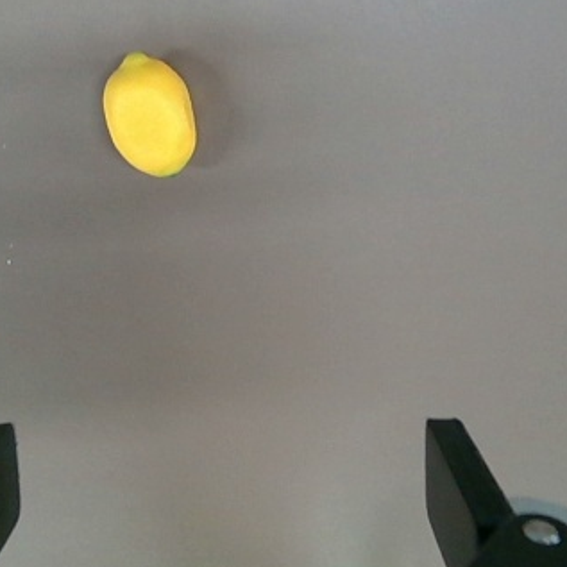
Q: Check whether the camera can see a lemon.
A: yep
